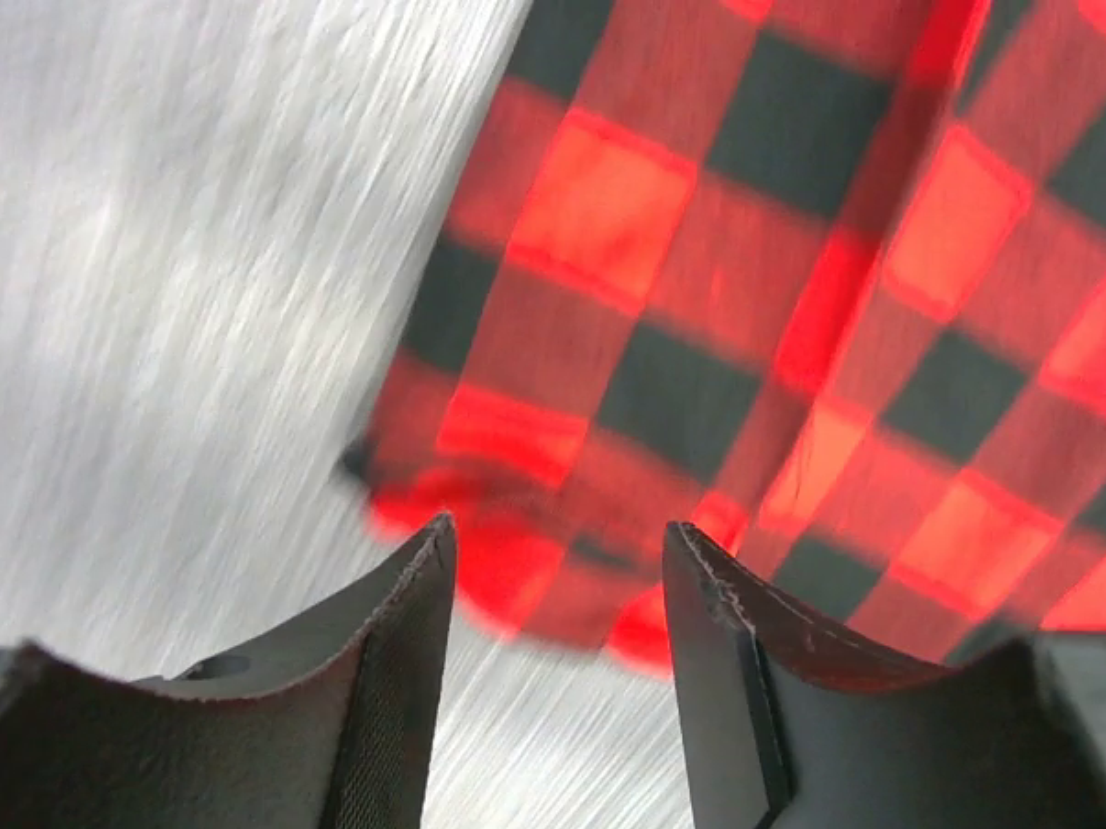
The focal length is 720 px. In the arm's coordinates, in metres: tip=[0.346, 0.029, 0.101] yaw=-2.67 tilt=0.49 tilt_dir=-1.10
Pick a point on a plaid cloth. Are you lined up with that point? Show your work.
Plaid cloth: at (796, 276)
Going straight down, the gripper lands at: (567, 405)
Error right in the image ≈ 0.067 m
Error up in the image ≈ 0.040 m
Image right, in the arm's axes = (cos(yaw), sin(yaw)) = (cos(-2.67), sin(-2.67)) = (-0.891, -0.454)
Image up, in the arm's axes = (-sin(yaw), cos(yaw)) = (0.454, -0.891)
Move = error right · image right + error up · image up = 0.067 · (-0.891, -0.454) + 0.040 · (0.454, -0.891) = (-0.042, -0.066) m
New position = tip + move = (0.346, 0.029) + (-0.042, -0.066) = (0.304, -0.037) m
Distance to move = √((-0.042)² + (-0.066)²) = 0.078 m
Lined up (within 0.02 m)? 0.078 ≥ 0.02, so no
